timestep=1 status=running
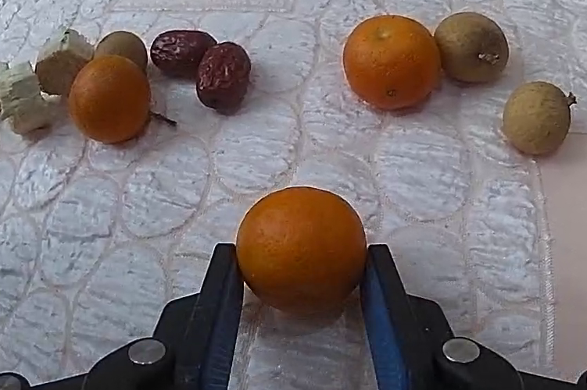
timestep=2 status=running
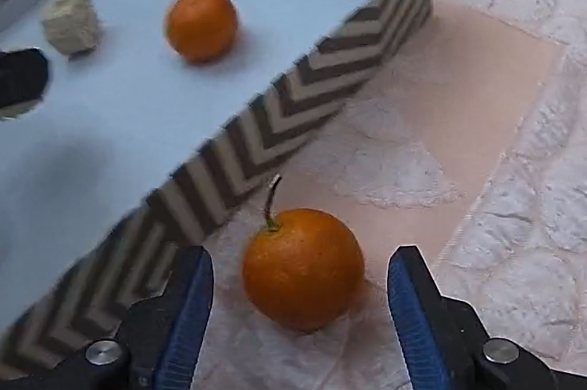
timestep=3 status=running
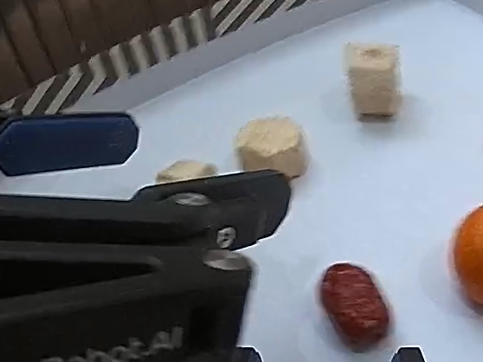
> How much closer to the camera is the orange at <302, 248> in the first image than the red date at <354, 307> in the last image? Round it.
0.05 metres
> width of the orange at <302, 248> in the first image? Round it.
0.03 metres
